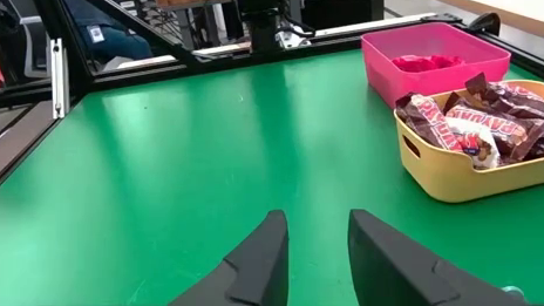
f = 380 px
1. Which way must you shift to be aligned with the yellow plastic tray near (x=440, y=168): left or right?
right
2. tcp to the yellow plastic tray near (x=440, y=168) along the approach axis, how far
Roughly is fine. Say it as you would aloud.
nineteen centimetres
